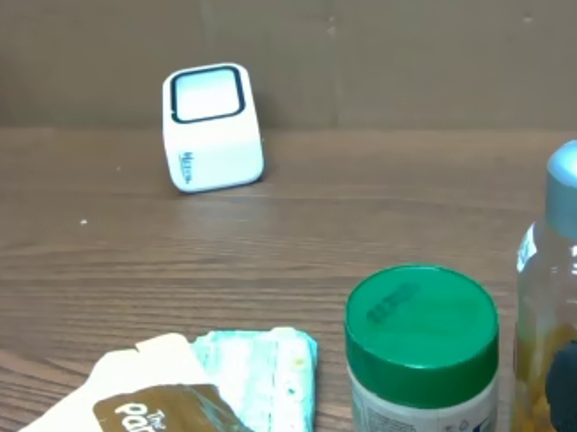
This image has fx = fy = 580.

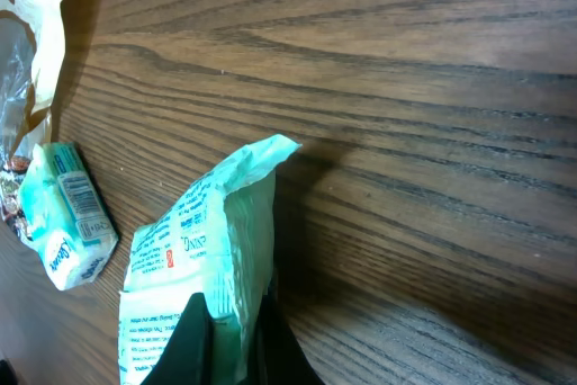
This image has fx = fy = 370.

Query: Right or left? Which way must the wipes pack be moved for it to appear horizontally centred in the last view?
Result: right
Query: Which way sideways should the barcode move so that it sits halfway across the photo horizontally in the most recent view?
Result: right
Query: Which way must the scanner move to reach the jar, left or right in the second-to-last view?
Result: right
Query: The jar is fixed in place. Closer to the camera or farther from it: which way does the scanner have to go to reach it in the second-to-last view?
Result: closer
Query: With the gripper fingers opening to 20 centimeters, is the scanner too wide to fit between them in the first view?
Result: no
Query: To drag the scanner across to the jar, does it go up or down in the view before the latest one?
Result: down
